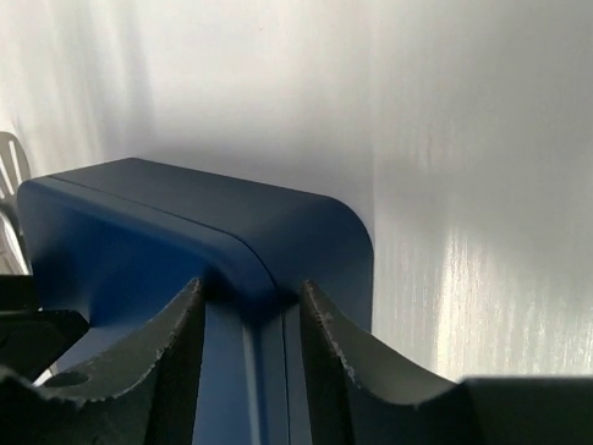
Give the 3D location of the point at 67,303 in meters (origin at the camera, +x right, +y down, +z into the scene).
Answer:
(-0.117, 0.042, 0.235)

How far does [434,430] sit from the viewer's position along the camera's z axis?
4.1cm

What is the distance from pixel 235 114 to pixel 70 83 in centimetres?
15.6

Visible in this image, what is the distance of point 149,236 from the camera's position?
16.3 cm

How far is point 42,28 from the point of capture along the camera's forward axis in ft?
0.997

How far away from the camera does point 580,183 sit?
5.16 inches

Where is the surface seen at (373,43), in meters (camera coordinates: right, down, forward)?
(0.025, -0.058, 0.158)

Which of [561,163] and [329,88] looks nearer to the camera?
[561,163]

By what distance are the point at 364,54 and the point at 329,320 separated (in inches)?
3.76

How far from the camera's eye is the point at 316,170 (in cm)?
18.8

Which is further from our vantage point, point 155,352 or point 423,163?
point 423,163

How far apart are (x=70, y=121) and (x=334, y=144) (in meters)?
0.219

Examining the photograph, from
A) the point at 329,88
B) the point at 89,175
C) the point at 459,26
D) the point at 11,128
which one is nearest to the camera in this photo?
the point at 459,26

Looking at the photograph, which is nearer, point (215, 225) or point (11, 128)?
point (215, 225)

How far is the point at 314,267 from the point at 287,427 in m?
0.053

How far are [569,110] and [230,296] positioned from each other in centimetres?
10.3

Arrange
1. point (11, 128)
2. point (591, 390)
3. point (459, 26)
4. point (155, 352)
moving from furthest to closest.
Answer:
point (11, 128) → point (459, 26) → point (155, 352) → point (591, 390)

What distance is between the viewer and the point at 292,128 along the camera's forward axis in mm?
190

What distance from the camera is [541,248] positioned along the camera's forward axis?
0.466 feet

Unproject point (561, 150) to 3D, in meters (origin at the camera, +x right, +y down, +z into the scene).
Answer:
(0.070, -0.019, 0.132)

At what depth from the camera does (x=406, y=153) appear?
16.1 cm

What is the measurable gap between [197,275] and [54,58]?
0.775ft

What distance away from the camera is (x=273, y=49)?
0.185 m
